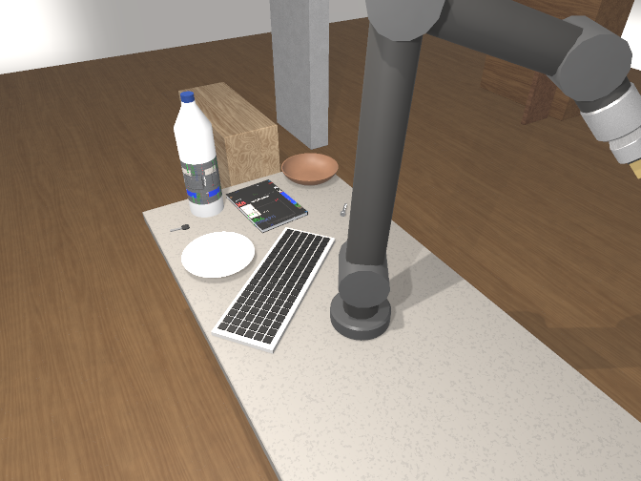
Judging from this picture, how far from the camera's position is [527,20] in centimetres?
60.5

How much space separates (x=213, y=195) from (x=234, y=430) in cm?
87.0

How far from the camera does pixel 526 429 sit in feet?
2.490

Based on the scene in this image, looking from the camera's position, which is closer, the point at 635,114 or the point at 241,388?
the point at 635,114

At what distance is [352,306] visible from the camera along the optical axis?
0.886 metres

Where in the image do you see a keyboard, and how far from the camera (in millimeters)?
(275, 290), 990 millimeters

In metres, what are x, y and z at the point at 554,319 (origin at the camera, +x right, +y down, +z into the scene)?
(0.993, 0.335, 2.012)

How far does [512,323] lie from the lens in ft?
3.077

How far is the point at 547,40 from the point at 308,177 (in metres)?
0.827

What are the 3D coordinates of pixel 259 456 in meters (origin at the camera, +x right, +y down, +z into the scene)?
(-0.198, 0.705, 1.540)

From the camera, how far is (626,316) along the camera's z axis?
202.4 centimetres

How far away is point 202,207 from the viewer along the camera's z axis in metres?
1.205

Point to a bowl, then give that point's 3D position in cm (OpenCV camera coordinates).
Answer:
(309, 169), at (-3.4, -21.2, 141.2)

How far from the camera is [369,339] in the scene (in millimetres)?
899

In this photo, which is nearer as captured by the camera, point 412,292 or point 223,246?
point 412,292

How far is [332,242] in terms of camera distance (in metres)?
1.120

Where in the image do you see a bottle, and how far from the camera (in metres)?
(197, 158), 1.121 metres

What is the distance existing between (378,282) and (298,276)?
253 mm

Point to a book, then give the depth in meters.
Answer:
(266, 205), 1.248 meters

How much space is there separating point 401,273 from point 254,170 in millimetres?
1602

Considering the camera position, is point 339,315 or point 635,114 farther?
point 339,315
